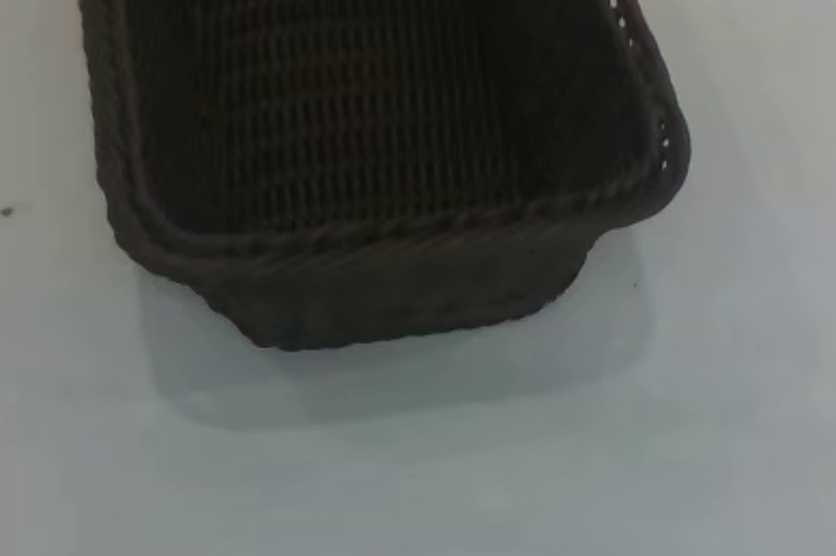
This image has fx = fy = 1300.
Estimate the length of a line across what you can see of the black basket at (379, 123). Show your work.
Actual span ≈ 19.5 cm
Edge pixels: (97, 129), (684, 129)
Span in pixels = 684 - 97 = 587 px
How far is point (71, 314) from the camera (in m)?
0.525
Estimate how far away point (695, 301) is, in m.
0.535
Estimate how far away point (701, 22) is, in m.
0.616
